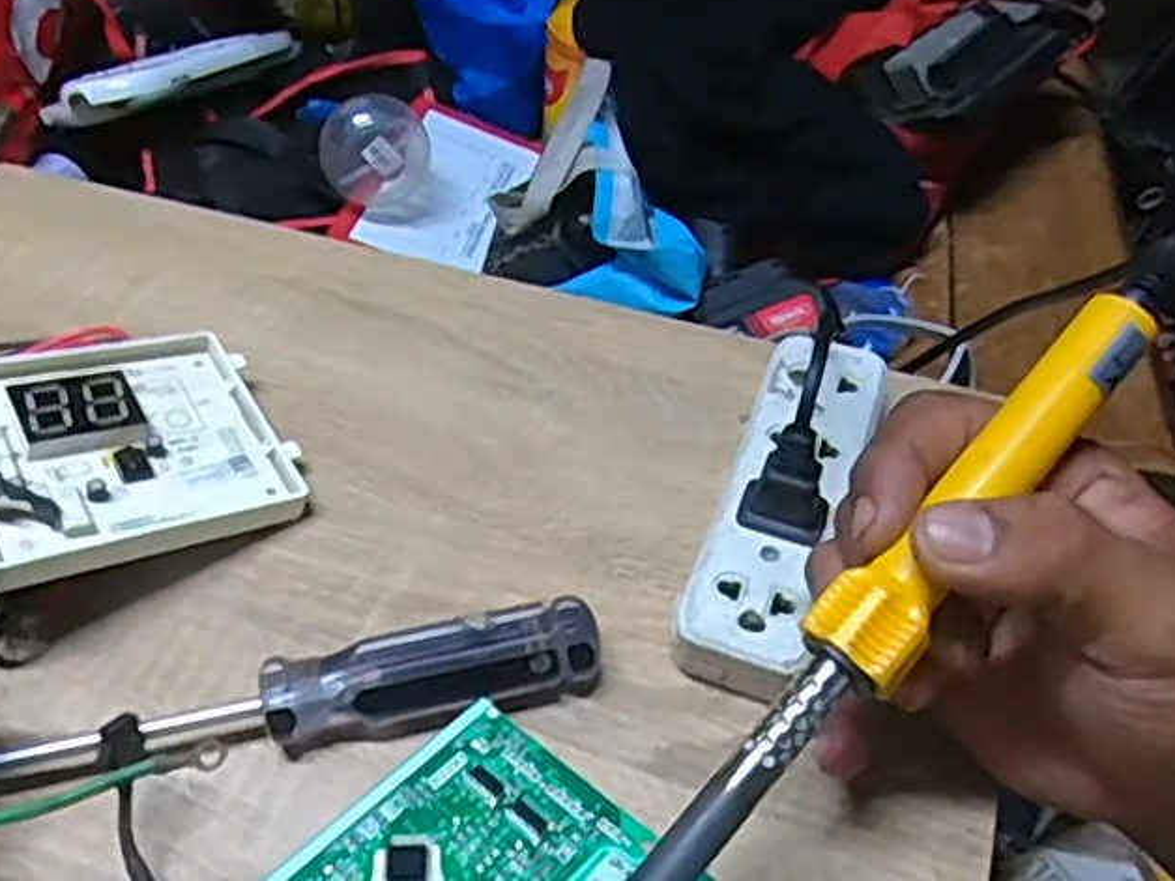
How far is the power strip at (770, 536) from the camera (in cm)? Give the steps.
Endpoints: (836, 343), (730, 691)
True size ≈ 12.5 cm
Size in the image = √((836 - 730)² + (691 - 343)²) = 364 px
Focal length ≈ 1070 px
Depth = focal length · true size / size in the image = 1070 · 12.5 / 364 = 36.7 cm
